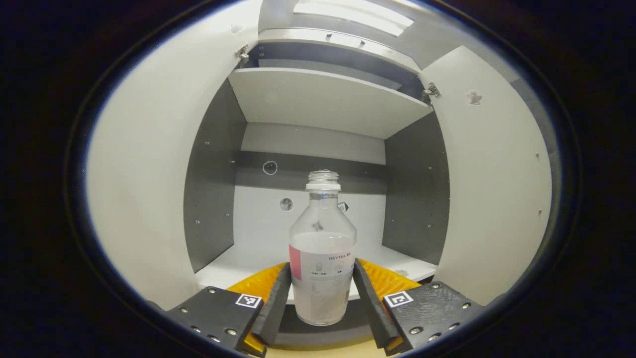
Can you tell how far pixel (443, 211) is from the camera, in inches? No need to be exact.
approx. 11 in
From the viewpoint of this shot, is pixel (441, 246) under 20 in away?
yes
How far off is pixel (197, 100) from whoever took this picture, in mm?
approx. 149 mm
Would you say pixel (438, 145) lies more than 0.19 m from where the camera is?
yes
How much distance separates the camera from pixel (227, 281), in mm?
approx. 198 mm
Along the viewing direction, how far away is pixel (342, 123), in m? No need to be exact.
approx. 0.48 m
